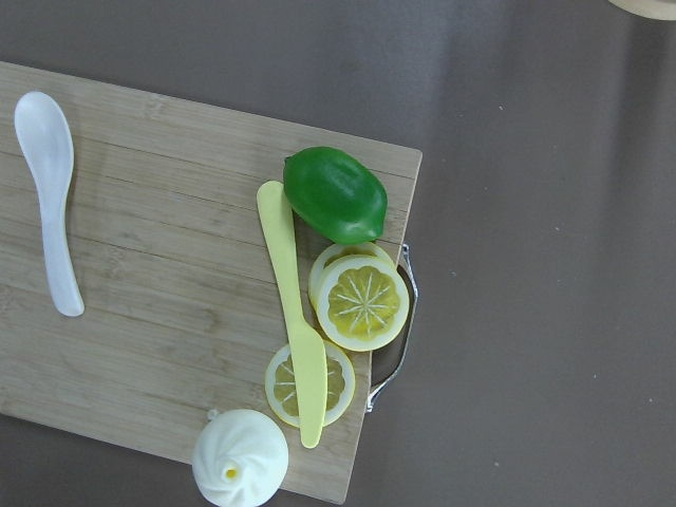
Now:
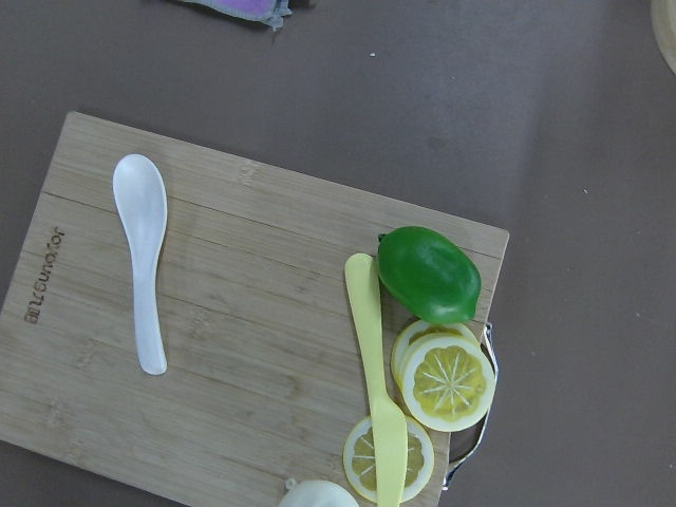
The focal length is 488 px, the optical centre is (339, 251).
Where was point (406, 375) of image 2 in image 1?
[320, 298]
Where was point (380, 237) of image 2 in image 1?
[285, 160]
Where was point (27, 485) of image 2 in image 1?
out of view
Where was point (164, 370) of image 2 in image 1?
[81, 311]
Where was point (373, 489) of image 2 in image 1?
[295, 414]
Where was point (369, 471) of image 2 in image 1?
[291, 397]
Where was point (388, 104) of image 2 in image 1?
[297, 30]
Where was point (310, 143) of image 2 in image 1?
[219, 74]
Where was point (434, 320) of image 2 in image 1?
[343, 240]
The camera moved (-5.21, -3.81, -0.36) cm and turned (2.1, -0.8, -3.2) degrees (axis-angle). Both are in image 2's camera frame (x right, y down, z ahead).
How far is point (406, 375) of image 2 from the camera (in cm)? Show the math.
Match in image 1: (320, 298)
Lens distortion: small
With the camera's turn undone = (320, 298) rotated by (-2.1, 0.8, 3.2) degrees = (324, 315)
Disparity in x = 324 − 406 = -82 px
Pixels from centre = 324 − 339 = -15 px
Depth = (focal length × move right − pixels from centre × move ahead) / disparity = (488 × (-5.21) − (-15) × (-0.36)) / (-82) = (-2542.48 − 5.4) / (-82) = -2547.88 / (-82) = 31.1 cm
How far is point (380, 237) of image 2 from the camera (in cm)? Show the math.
Match in image 1: (285, 160)
Lens distortion: small
With the camera's turn undone = (285, 160) rotated by (-2.1, 0.8, 3.2) degrees = (297, 176)
Disparity in x = 297 − 380 = -83 px
Pixels from centre = 297 − 339 = -42 px
Depth = (focal length × move right − pixels from centre × move ahead) / disparity = (488 × (-5.21) − (-42) × (-0.36)) / (-83) = (-2542.48 − 15.12) / (-83) = -2557.6 / (-83) = 30.8 cm
